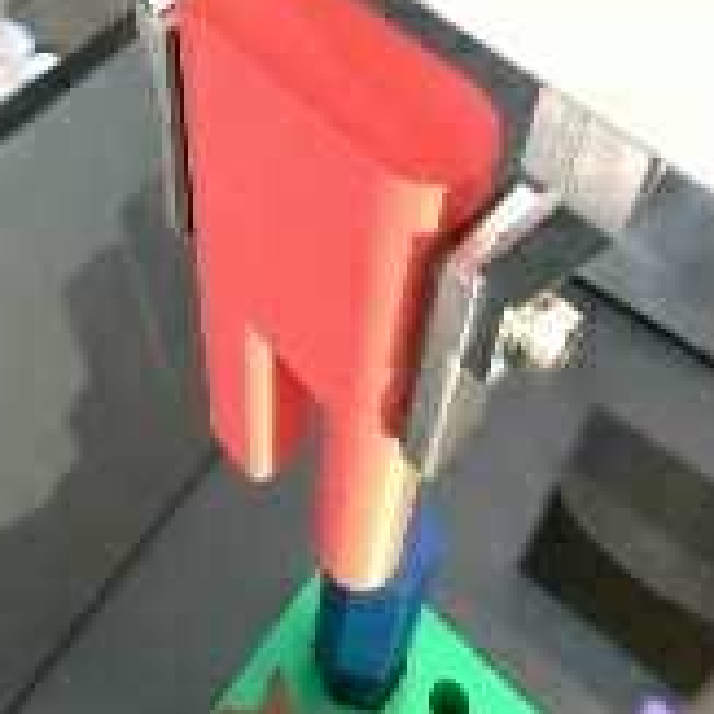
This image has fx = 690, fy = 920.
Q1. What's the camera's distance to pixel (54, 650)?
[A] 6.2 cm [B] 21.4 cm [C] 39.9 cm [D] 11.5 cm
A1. [C] 39.9 cm

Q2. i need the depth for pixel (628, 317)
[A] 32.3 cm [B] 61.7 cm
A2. [B] 61.7 cm

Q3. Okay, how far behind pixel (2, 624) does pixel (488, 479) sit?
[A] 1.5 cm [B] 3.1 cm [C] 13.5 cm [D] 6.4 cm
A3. [C] 13.5 cm

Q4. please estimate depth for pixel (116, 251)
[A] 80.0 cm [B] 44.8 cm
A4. [B] 44.8 cm

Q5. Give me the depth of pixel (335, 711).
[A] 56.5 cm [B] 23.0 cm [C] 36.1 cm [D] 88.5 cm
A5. [C] 36.1 cm

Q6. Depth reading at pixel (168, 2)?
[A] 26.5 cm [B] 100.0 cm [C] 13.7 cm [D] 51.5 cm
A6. [C] 13.7 cm

